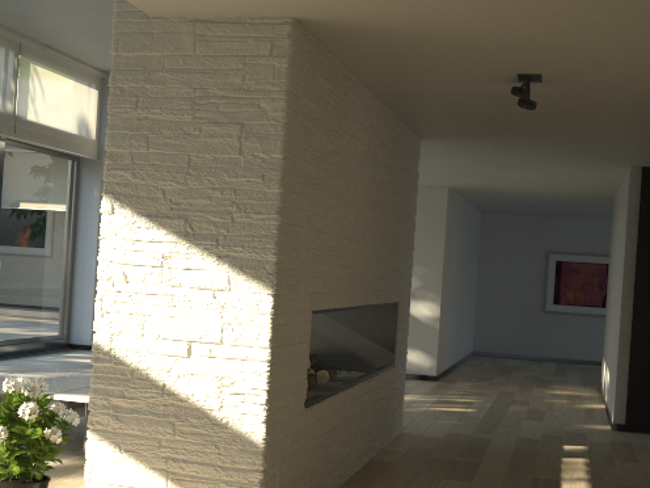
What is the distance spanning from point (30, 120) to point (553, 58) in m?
7.24

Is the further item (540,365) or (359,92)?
(540,365)

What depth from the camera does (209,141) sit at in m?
4.25

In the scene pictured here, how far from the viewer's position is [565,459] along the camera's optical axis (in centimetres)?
715

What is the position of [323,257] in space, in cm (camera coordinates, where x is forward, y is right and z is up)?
(498, -1, -6)

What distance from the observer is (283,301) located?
4.30 m

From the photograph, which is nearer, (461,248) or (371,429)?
(371,429)

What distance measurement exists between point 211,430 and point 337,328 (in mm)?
3237

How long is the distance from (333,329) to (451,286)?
5.48 m

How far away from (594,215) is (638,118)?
361 inches

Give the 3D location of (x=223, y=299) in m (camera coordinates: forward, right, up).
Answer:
(4.22, -0.37, -0.20)

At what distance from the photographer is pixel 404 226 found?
729 cm

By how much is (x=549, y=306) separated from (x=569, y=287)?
36 centimetres

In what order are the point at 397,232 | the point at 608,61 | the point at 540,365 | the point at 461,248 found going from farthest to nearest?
the point at 540,365 > the point at 461,248 > the point at 397,232 > the point at 608,61

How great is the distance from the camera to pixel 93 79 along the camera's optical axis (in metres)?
12.3

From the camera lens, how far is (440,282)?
38.6ft

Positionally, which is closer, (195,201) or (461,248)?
(195,201)

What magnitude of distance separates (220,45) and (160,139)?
0.41m

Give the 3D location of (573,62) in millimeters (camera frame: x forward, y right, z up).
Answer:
(4813, 995, 730)

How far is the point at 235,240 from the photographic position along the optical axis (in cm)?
421

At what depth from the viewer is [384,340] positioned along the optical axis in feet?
24.1

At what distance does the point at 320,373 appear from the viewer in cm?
655

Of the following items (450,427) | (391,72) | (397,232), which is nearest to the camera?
(391,72)
